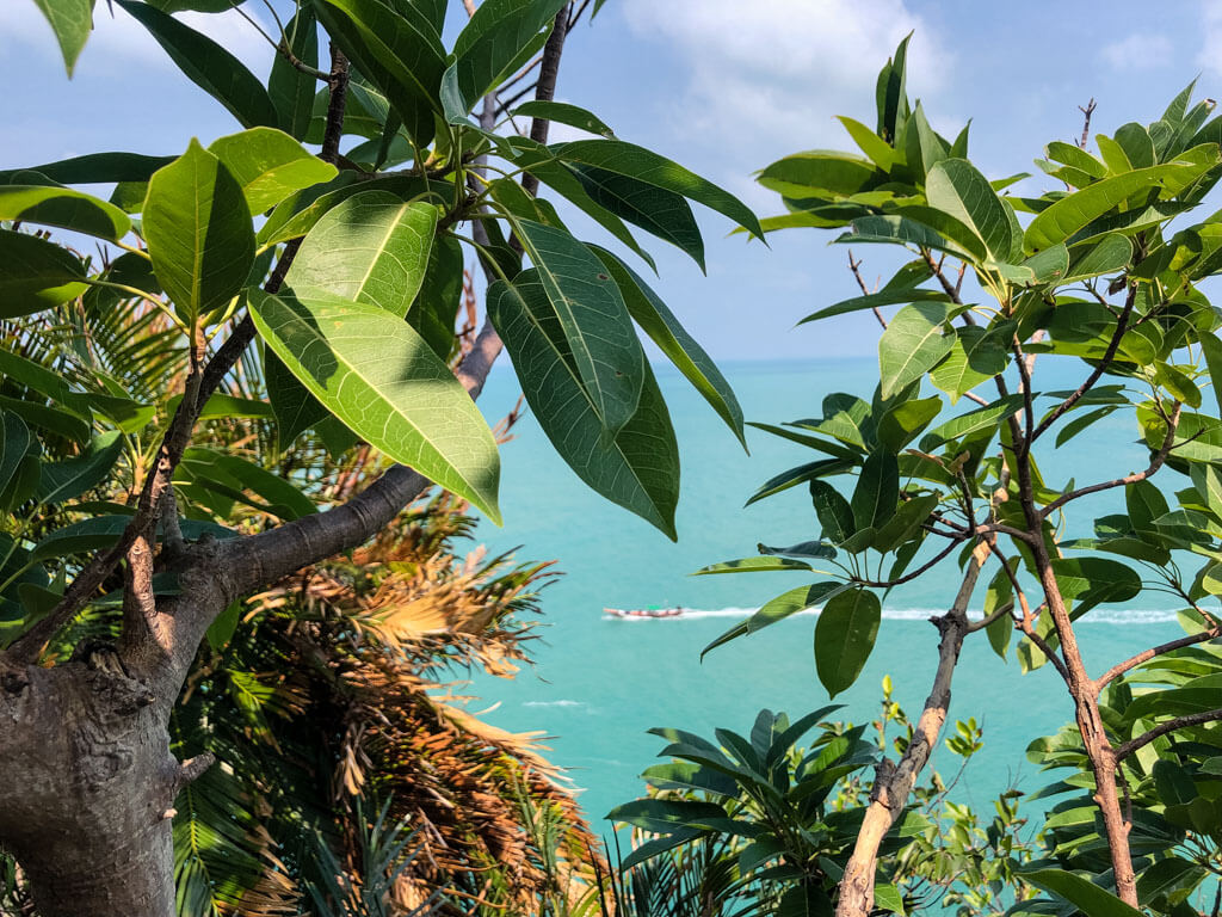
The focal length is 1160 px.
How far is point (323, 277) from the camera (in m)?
1.181
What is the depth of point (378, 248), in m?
1.182
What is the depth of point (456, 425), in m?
1.147
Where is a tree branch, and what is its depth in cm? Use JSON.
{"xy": [1097, 369], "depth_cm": 132.4}
